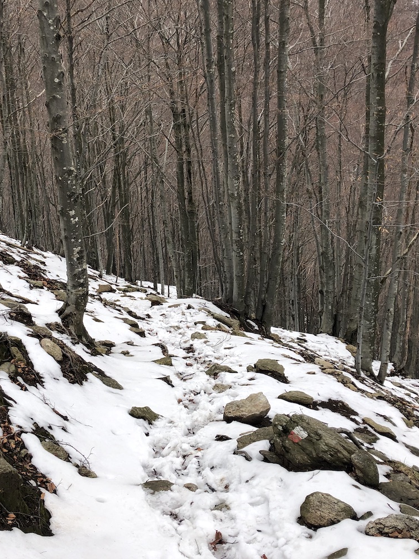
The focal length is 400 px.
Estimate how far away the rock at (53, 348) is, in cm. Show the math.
Edge pixels: (40, 339), (63, 359)
Real span ≈ 34.6 cm
Span in pixels = √((63 − 40)² + (359 − 339)²) = 30 px
Depth = focal length × real span / span in pixels = 400 × 34.6 / 30 = 461.3 cm
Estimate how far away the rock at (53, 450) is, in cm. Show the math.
Edge pixels: (41, 440), (69, 459)
Real span ≈ 27.9 cm
Span in pixels = √((69 − 41)² + (459 − 440)²) = 34 px
Depth = focal length × real span / span in pixels = 400 × 27.9 / 34 = 328.2 cm
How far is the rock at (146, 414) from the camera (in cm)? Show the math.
Edge pixels: (131, 408), (158, 418)
Real span ≈ 32.9 cm
Span in pixels = √((158 − 131)² + (418 − 408)²) = 29 px
Depth = focal length × real span / span in pixels = 400 × 32.9 / 29 = 453.8 cm
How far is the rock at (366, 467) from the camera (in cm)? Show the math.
Edge pixels: (361, 450), (368, 486)
Real span ≈ 31.1 cm
Span in pixels = √((368 − 361)² + (486 − 450)²) = 37 px
Depth = focal length × real span / span in pixels = 400 × 31.1 / 37 = 336.2 cm
